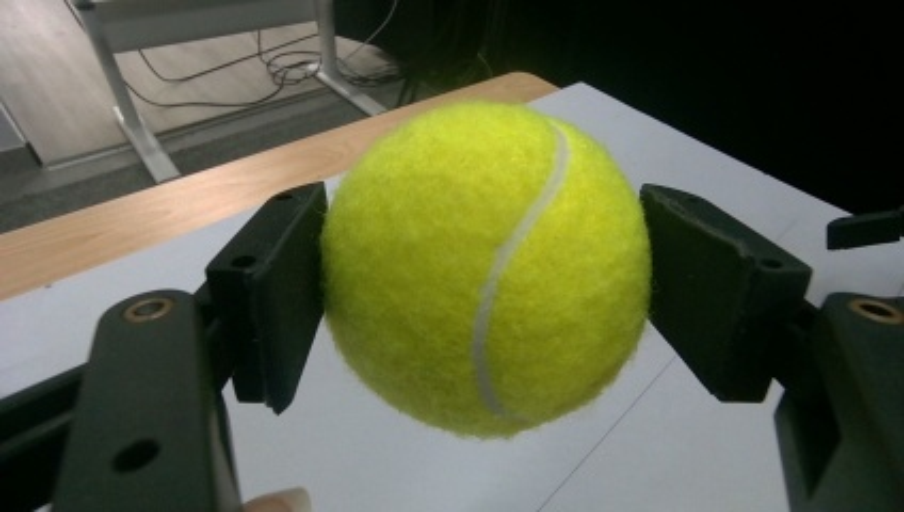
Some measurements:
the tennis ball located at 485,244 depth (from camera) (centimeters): 7.9
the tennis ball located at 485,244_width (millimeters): 65
